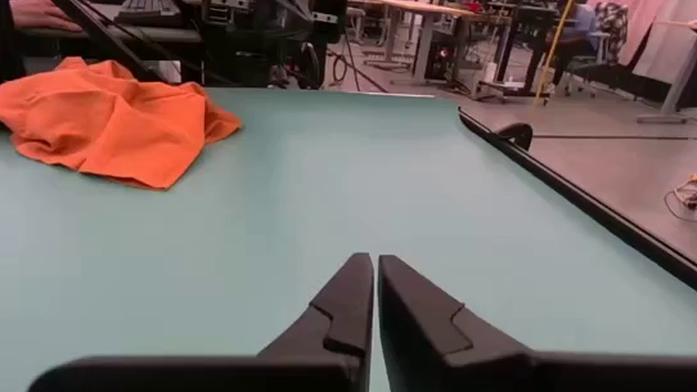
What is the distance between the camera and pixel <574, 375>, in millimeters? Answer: 34
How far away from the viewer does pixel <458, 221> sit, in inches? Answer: 16.2
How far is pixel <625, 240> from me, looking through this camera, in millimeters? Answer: 419
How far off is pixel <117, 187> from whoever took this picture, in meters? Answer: 0.385
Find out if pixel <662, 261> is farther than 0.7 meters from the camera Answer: no
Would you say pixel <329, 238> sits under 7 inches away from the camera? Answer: no
